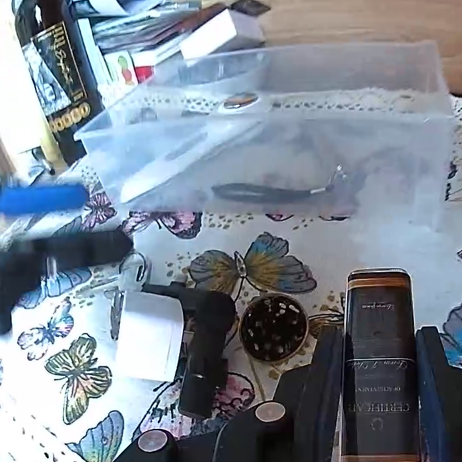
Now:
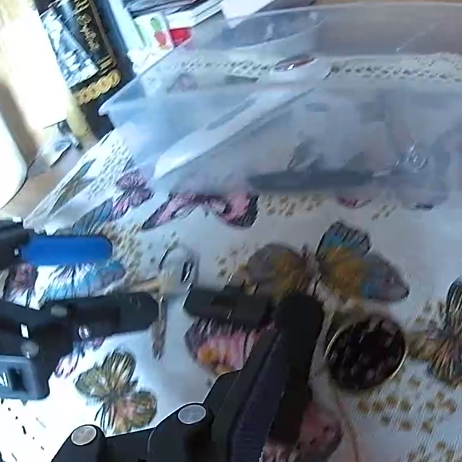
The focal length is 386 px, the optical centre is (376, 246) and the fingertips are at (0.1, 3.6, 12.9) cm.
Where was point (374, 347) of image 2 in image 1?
[284, 327]
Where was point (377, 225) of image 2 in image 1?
[296, 234]
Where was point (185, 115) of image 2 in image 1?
[146, 144]
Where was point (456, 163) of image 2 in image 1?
[370, 182]
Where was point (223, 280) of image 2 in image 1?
[170, 278]
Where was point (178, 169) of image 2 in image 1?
[140, 195]
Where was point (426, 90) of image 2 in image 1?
[351, 122]
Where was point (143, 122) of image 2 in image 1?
[110, 150]
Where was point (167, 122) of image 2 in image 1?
[131, 150]
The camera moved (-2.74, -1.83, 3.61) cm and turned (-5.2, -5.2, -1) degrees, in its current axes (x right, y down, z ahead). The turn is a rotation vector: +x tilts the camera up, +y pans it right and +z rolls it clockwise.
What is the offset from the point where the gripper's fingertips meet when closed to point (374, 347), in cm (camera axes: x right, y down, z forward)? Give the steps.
In image 1: (284, 327)
Lens distortion: small
Without the rotation = (284, 327) rotated by (5.2, 5.2, 1) degrees = (320, 289)
Parallax in y = 289 - 347 = -58 px
Pixels from centre = 289 - 246 = 43 px
Depth = (focal length * move down - pixels from centre * move ahead) / parallax = (386 * (-1.83) - 43 * 3.61) / (-58) = (-706.38 - 155.23) / (-58) = -861.61 / (-58) = 14.9 cm
Right of the camera = (x - centre x) * depth / focal length = (374 - 376) * 14.9 / 386 = -0.1 cm
Down from the camera = (y - centre y) * depth / focal length = (347 - 246) * 14.9 / 386 = 3.9 cm
From the fingertips = (right, down, depth) - fingertips = (-0.1, 3.9, 14.9) - (0.1, 3.6, 12.9) = (-0.2, 0.3, 2.0) cm
Is that point where the fingertips would close? no
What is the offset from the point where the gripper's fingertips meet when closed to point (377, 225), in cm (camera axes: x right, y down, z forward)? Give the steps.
In image 1: (296, 234)
Lens distortion: small
Without the rotation = (296, 234) rotated by (5.2, 5.2, 1) degrees = (332, 198)
Parallax in x = 332 - 377 = -45 px
Pixels from centre = 332 - 376 = -44 px
Depth = (focal length * move right - pixels from centre * move ahead) / parallax = (386 * (-2.74) - (-44) * 3.61) / (-45) = (-1057.64 - (-158.84)) / (-45) = -898.8 / (-45) = 20.0 cm
Right of the camera = (x - centre x) * depth / focal length = (377 - 376) * 20.0 / 386 = 0.1 cm
Down from the camera = (y - centre y) * depth / focal length = (225 - 246) * 20.0 / 386 = -1.1 cm
From the fingertips = (right, down, depth) - fingertips = (0.1, -1.1, 20.0) - (0.1, 3.6, 12.9) = (0.0, -4.7, 7.1) cm
Is that point where the fingertips would close? no
